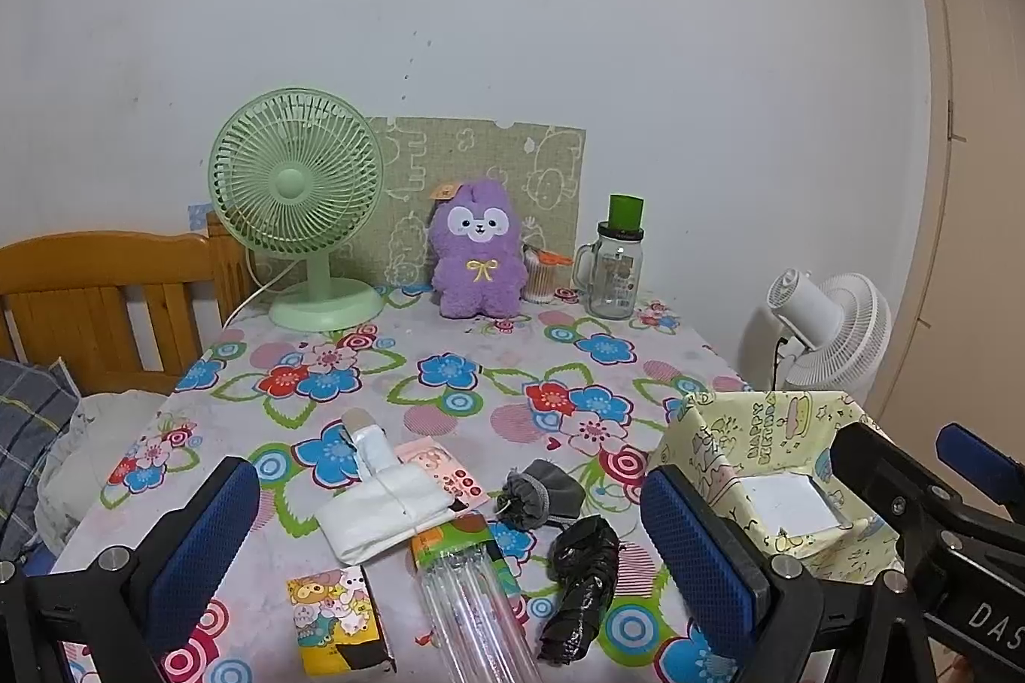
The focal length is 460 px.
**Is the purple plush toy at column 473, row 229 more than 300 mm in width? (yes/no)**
No.

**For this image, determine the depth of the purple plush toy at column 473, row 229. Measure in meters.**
That's 0.665 m.

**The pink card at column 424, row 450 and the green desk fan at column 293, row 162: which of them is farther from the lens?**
I think the green desk fan.

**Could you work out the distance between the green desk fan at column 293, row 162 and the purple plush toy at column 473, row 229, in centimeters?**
About 28.4 cm.

